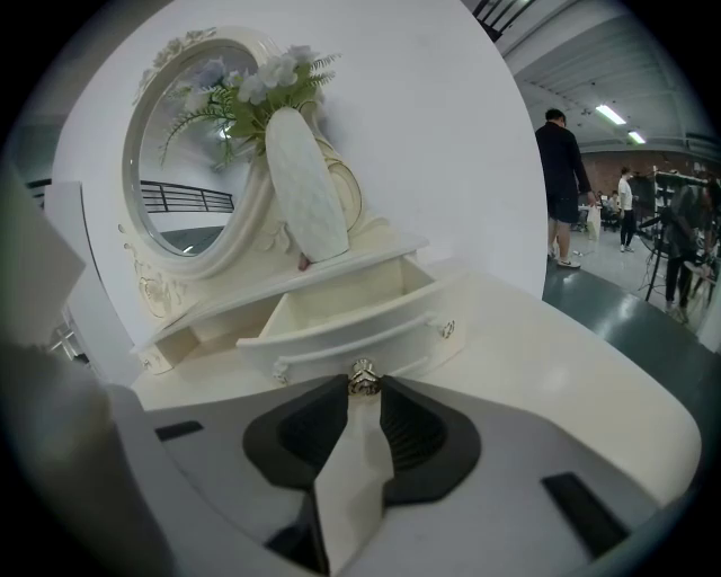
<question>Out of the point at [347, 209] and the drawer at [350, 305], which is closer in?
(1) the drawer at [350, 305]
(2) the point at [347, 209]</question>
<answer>(1)</answer>
